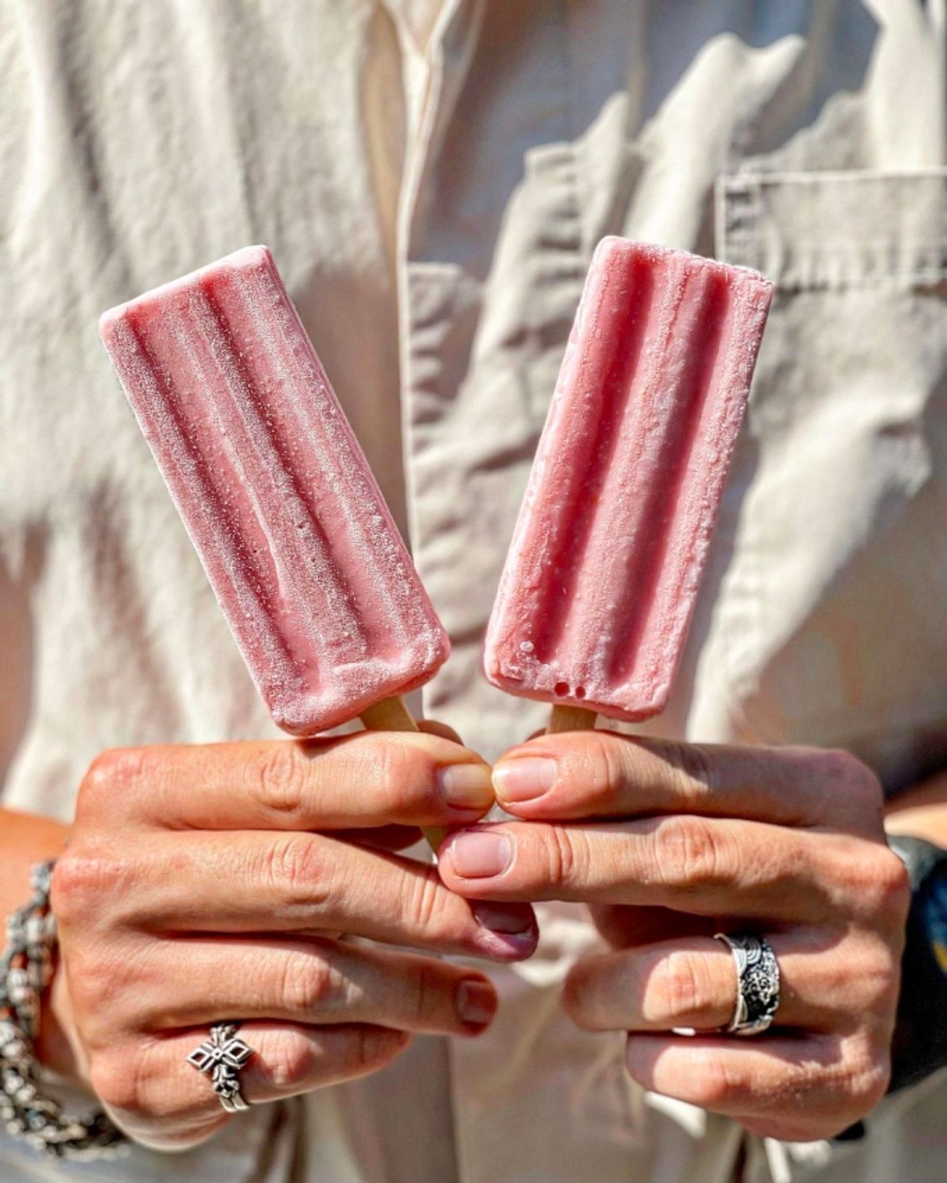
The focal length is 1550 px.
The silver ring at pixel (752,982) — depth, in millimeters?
It's about 308 millimeters away.
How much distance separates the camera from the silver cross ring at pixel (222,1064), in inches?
Its depth is about 12.1 inches.
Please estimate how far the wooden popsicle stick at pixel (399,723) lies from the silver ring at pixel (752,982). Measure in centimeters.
About 8.7 centimeters, straight-line.
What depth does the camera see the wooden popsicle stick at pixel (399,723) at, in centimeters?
Roughly 31.1 centimeters.
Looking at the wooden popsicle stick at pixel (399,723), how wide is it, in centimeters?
Roughly 1.0 centimeters.
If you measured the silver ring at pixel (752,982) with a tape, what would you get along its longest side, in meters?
I'd guess 0.020 meters.
